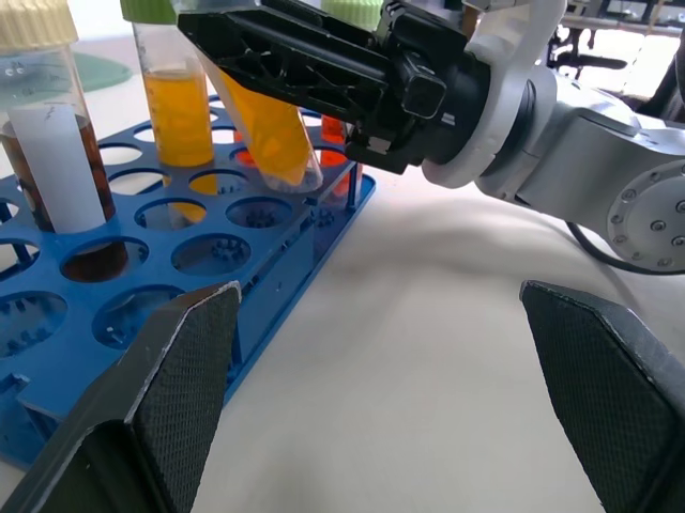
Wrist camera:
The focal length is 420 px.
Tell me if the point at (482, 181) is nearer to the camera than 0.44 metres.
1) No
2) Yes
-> 2) Yes
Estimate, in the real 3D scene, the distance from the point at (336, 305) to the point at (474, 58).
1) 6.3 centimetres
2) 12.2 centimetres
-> 2) 12.2 centimetres
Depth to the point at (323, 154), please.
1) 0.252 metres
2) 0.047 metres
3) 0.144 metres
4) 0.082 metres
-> 1) 0.252 metres
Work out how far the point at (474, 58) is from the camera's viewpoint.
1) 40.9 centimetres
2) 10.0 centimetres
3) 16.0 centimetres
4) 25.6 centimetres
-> 3) 16.0 centimetres
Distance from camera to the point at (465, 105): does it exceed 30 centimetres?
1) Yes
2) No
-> 2) No
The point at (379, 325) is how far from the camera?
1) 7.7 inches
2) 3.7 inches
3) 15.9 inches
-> 1) 7.7 inches
